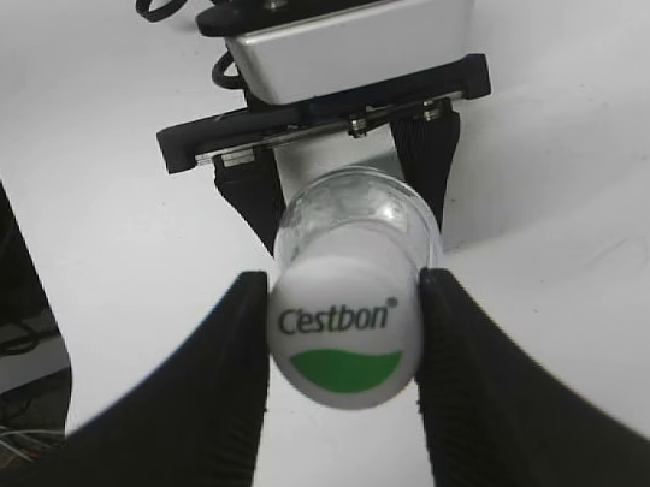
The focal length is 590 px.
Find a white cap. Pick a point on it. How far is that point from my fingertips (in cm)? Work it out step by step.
Where the fingertips would meet: at (346, 319), depth ≈ 12.1 cm
White cap: at (346, 339), depth ≈ 10.7 cm
Forward = object depth − fingertip depth = 10.7 − 12.1 = -1.4 cm
Right of the fingertips ≈ 0.0 cm
Down from the fingertips ≈ 0.1 cm
Distance = √(forward² + right² + down²) = √((-1.4)² + 0.0² + 0.1²) = 1.4 cm
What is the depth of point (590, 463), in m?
0.061
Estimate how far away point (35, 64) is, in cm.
31.3
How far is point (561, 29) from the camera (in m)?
0.293
